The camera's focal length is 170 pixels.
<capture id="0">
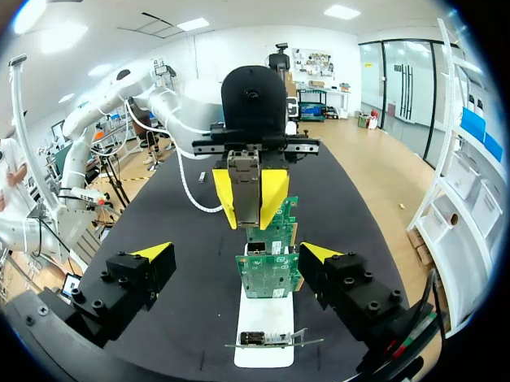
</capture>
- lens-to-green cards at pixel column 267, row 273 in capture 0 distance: 15 cm
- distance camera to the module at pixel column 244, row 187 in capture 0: 9 cm
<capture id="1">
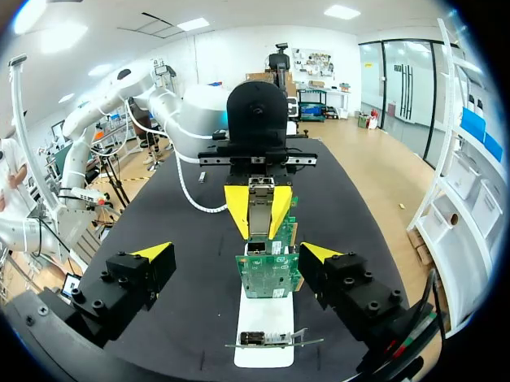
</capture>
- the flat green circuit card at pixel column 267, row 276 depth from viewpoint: 16 cm
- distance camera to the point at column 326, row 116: 354 cm
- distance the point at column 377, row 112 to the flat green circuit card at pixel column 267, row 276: 469 cm
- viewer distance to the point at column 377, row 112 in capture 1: 311 cm
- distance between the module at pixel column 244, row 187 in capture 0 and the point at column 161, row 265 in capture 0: 6 cm
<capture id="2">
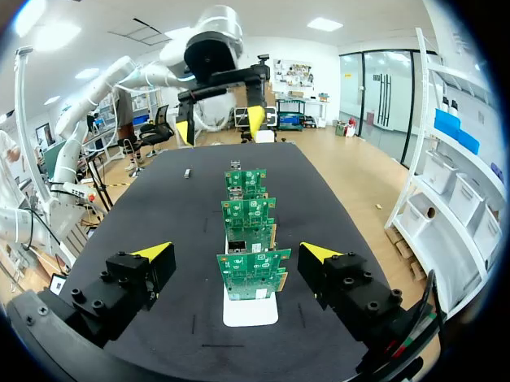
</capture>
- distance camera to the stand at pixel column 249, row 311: 21 cm
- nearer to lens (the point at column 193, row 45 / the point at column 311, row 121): the point at column 193, row 45
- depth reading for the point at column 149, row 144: 211 cm
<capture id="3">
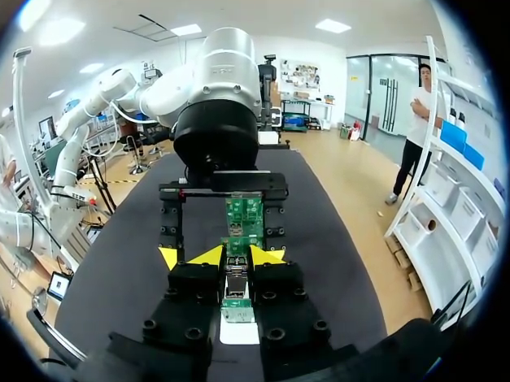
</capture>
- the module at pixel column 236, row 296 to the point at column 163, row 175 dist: 60 cm
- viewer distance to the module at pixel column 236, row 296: 13 cm
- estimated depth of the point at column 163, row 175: 60 cm
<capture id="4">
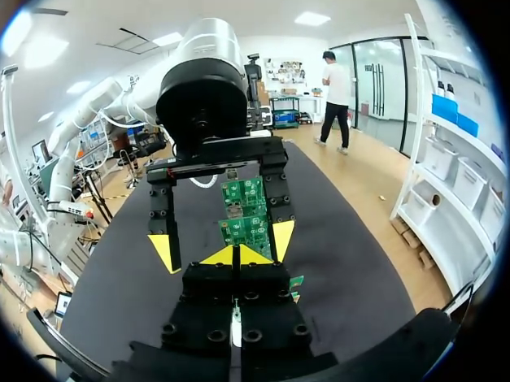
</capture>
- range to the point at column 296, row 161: 60 cm
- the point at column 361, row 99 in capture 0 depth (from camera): 351 cm
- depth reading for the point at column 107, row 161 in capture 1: 103 cm
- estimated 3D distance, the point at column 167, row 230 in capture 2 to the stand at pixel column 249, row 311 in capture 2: 26 cm
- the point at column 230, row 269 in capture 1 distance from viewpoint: 28 cm
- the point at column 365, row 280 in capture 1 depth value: 6 cm
